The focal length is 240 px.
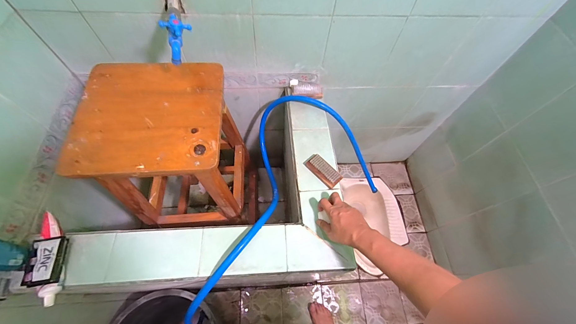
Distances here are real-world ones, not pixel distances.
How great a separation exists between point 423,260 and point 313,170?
33.8cm

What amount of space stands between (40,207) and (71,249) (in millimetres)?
155

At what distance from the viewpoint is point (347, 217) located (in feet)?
1.765

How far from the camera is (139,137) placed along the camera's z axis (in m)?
0.496

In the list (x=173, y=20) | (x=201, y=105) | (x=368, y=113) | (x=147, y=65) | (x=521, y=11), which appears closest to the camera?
(x=173, y=20)

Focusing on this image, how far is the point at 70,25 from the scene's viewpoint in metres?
0.661

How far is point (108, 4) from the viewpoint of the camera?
0.576 m

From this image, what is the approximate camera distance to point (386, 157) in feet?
4.748

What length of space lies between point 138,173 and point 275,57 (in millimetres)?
497

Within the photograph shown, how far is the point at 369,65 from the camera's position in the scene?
0.806 m

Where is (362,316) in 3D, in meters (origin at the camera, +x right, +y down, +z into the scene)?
(0.367, 0.763, 1.206)

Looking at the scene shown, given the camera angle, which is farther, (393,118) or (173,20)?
(393,118)

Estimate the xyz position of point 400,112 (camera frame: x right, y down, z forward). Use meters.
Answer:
(0.474, -0.209, 1.030)

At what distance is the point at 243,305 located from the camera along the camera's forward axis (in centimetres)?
118.2

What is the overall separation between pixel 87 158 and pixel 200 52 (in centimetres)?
40.3

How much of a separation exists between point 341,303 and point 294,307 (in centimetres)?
23.8

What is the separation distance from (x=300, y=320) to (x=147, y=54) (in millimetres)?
1253

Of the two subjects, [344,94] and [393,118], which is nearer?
[344,94]

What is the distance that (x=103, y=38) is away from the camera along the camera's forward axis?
642mm

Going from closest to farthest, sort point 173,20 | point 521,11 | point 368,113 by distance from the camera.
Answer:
point 173,20, point 521,11, point 368,113

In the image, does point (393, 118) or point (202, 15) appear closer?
point (202, 15)

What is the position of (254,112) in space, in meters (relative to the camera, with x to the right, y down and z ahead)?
(-0.131, -0.193, 0.953)

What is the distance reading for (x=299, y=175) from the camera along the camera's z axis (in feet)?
2.247
